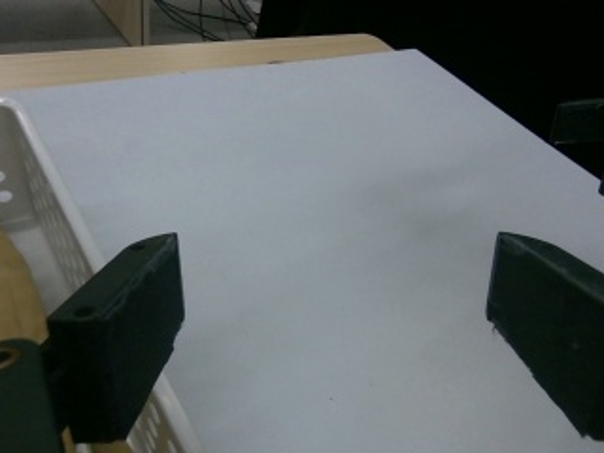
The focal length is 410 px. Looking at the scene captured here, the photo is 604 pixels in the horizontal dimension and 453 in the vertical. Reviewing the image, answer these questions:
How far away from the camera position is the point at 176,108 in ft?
1.291

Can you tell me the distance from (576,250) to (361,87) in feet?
1.010

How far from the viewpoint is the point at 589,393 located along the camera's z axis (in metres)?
0.067

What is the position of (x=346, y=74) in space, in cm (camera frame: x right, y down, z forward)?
(5.9, -20.1, 54.0)

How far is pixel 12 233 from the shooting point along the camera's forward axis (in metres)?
0.259

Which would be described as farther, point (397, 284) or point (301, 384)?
point (397, 284)

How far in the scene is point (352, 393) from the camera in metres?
0.247

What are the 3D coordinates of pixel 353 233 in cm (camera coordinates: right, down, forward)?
(4.3, 0.5, 34.1)

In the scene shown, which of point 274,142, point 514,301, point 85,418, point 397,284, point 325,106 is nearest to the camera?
point 85,418

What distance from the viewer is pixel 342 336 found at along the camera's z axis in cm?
27.2

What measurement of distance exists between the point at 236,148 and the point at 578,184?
42.1 centimetres

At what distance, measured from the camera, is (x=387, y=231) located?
0.355 metres

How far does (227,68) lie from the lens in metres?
0.470

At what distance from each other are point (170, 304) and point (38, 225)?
23.2 cm

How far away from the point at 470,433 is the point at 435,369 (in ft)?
0.138

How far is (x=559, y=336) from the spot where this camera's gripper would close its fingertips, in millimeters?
55

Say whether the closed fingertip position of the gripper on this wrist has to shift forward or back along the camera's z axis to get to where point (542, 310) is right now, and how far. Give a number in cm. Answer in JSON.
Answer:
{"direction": "back", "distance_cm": 3.5}

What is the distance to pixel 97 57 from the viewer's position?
1.476ft

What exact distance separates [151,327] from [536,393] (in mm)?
297

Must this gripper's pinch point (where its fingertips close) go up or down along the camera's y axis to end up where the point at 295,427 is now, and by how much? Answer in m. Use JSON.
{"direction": "down", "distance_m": 0.104}

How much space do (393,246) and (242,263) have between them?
0.130m

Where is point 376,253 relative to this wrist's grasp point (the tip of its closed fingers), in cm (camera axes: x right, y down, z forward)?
(5.0, 1.5, 21.9)

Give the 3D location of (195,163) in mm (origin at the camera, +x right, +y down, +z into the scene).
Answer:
(-91, -54, 349)

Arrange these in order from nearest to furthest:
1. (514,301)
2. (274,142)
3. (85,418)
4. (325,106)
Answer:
(85,418) < (514,301) < (274,142) < (325,106)

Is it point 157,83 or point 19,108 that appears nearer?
point 19,108

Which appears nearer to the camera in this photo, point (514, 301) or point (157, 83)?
point (514, 301)

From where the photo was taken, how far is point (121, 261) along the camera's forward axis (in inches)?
3.09
